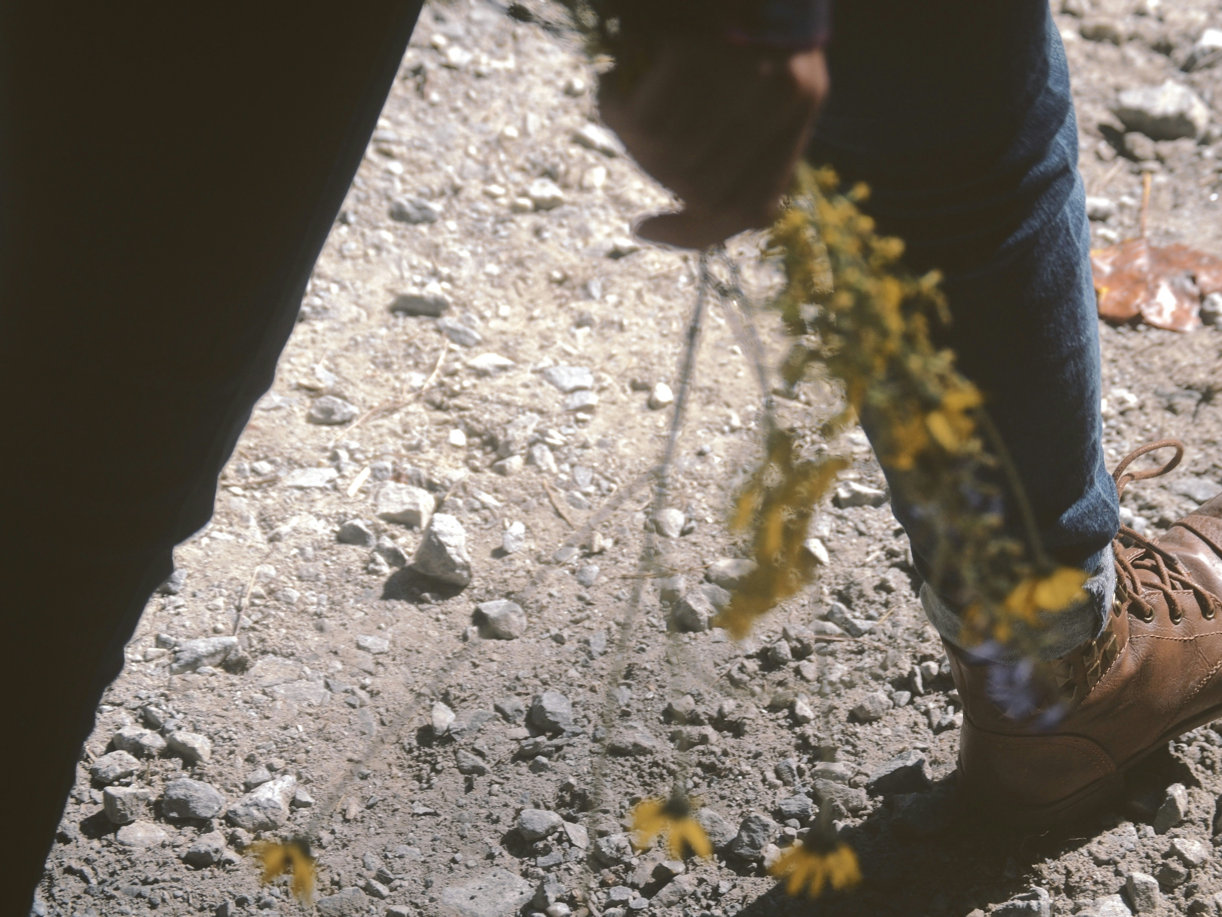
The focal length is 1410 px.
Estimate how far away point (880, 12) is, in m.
0.549
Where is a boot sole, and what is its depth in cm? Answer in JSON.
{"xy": [1190, 724], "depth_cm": 76.4}
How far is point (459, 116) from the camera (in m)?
1.158
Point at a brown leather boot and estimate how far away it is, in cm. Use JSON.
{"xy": [1165, 643], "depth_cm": 74.4}
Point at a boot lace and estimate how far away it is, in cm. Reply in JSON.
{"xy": [1150, 556], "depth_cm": 79.0}
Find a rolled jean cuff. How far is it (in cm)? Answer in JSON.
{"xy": [1055, 625], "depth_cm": 66.5}
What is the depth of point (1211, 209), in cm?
111.1
